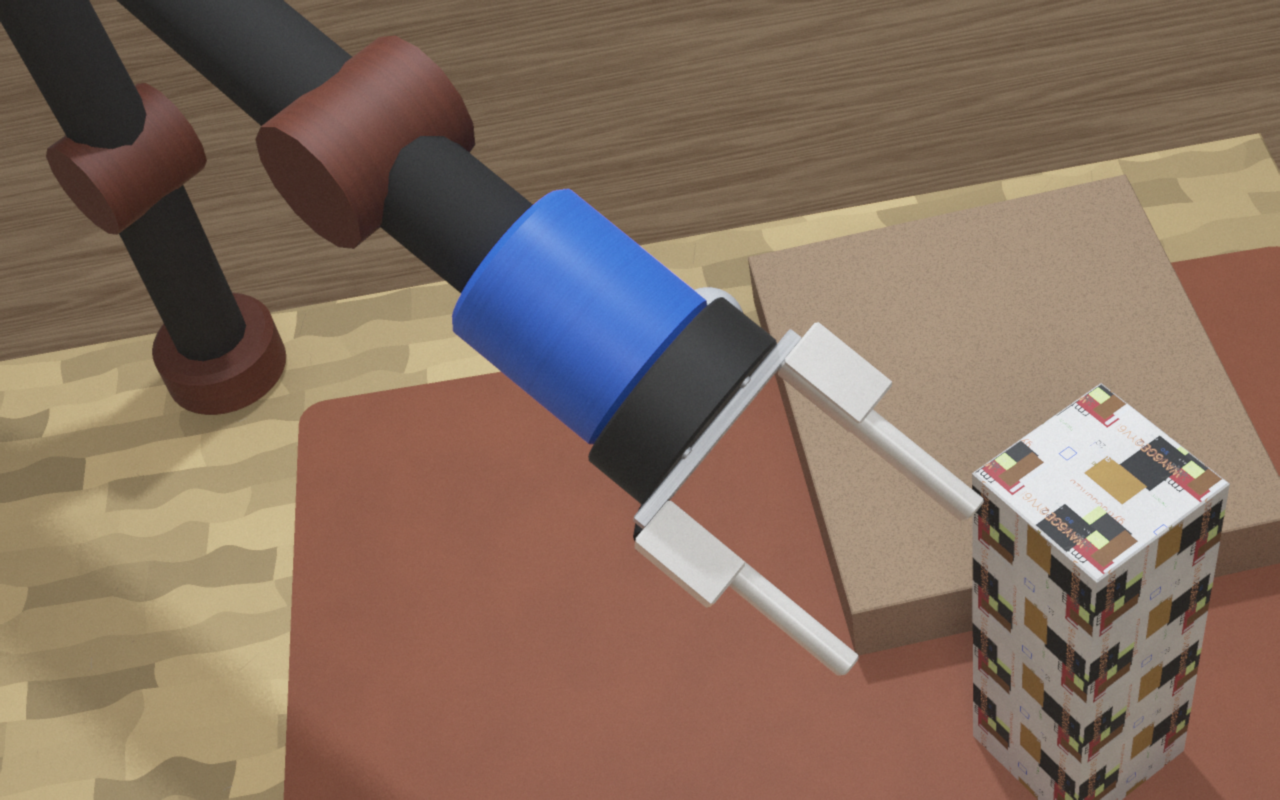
Question: Could you check if the box seen at (990,375) is closer to the camera than 70 centimetres? Return a boolean.
Answer: False

Question: what is distance of the surface at (607,223) to the camera
Tell me briefly.
Answer: 68.2 centimetres or so.

Question: At what distance from the camera does the surface at (606,524) appear? Tell me briefly.
Answer: Depth: 100.0 centimetres.

Question: From where the camera stands, is the surface at (1061,672) or the surface at (811,106) closer? Tell me briefly.
Answer: It looks like the surface at (1061,672) is nearer.

Question: How far from the camera would you say the surface at (929,547) is? Tell me briefly.
Answer: Somewhere near 91.3 centimetres.

Question: So how far is the box seen at (990,375) from the surface at (1061,672)? Tell me briefly.
Answer: Close to 25.2 centimetres.

Question: Please report the distance between the lens and the surface at (742,485). Tell me briefly.
Answer: Around 100.4 centimetres.

Question: Give me the direct distance from the surface at (607,223) to the surface at (742,485). Tell me briefly.
Answer: My estimate is 34.7 centimetres.

